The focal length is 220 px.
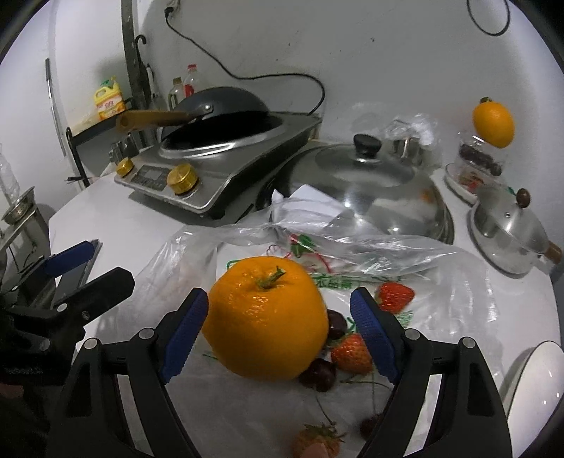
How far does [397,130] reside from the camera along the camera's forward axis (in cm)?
35.0

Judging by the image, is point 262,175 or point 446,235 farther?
point 262,175

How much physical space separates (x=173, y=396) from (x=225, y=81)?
31.65 inches

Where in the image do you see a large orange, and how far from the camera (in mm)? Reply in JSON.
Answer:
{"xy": [267, 317], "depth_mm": 113}

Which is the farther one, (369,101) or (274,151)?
(369,101)

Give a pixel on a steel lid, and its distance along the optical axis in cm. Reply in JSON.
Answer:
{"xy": [370, 183], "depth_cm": 25.5}

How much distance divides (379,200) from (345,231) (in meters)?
0.101

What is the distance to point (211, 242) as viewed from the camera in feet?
0.568

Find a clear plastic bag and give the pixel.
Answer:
(352, 242)

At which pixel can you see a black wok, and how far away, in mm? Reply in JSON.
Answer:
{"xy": [235, 102], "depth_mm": 422}

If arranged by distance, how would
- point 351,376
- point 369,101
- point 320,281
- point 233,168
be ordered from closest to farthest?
point 351,376, point 320,281, point 233,168, point 369,101

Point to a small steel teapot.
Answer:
(508, 225)

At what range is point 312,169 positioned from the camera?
0.949 ft

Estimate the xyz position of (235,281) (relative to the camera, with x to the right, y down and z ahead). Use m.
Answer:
(-0.026, 0.031, 0.129)

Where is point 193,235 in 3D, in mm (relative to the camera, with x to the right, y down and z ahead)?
(-65, 4, 157)

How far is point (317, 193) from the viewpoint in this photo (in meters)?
0.217

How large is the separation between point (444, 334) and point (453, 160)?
0.483 metres

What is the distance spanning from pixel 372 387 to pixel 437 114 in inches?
21.83

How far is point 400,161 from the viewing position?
29.2cm

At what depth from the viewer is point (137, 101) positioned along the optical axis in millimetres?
744

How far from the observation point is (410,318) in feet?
0.566

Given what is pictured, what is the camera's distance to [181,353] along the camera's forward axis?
7.4 cm
